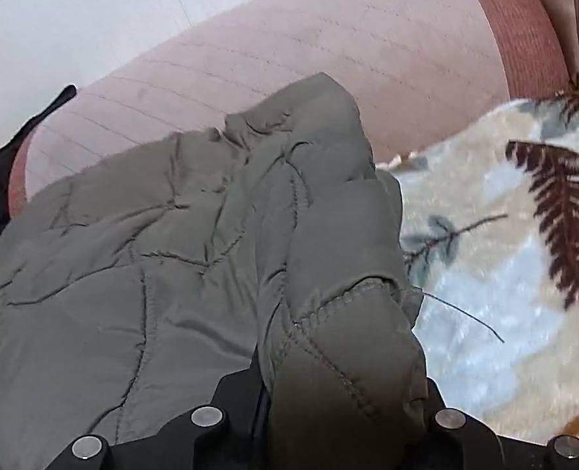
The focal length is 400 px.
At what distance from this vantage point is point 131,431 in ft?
0.46

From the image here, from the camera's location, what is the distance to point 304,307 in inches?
3.60

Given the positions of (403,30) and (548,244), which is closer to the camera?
(548,244)

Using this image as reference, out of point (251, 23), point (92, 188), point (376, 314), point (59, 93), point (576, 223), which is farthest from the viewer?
point (59, 93)

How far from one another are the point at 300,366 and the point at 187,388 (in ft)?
0.29

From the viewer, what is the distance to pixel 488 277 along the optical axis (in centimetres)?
22.2

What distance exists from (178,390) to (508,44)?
436mm

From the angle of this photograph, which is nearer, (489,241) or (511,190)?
(489,241)

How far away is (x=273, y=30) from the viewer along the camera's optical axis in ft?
1.32

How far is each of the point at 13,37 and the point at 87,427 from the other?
82.1cm

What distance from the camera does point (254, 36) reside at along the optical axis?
16.02 inches

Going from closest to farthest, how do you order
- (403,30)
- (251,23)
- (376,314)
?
(376,314) → (403,30) → (251,23)

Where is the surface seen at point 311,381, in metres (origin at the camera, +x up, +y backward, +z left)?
(-0.031, -0.081, -0.004)

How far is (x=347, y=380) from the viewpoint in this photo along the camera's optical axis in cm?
7.9

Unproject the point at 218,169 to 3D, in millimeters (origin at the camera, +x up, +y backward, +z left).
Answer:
(41, -246, 44)

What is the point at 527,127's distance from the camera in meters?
0.32

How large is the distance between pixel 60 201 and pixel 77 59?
0.55 metres

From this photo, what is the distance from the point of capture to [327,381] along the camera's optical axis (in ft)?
0.26

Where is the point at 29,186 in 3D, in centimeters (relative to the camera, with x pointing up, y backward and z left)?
(6.9, -48.4, 37.4)

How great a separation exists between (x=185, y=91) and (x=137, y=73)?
102mm

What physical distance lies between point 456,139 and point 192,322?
31.7 cm

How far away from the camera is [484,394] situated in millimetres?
167
